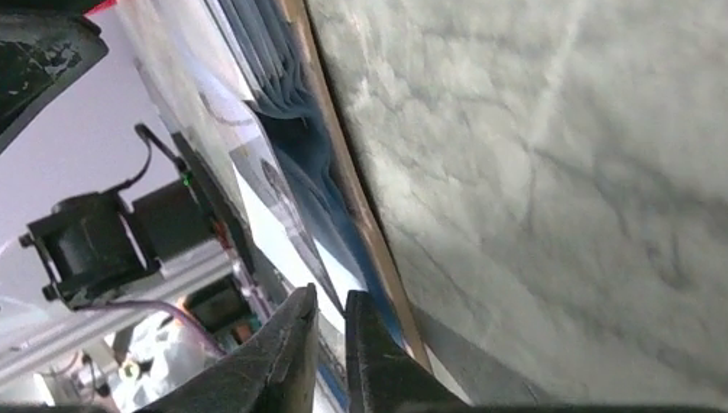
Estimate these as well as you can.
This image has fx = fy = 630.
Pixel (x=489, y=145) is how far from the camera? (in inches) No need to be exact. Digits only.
3
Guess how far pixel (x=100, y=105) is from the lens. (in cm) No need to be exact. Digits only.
77
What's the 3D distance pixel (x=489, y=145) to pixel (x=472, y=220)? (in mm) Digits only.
17
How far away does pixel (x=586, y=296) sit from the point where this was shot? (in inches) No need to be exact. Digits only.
3
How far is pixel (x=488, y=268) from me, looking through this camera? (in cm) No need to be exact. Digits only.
9
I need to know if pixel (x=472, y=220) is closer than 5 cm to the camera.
No.
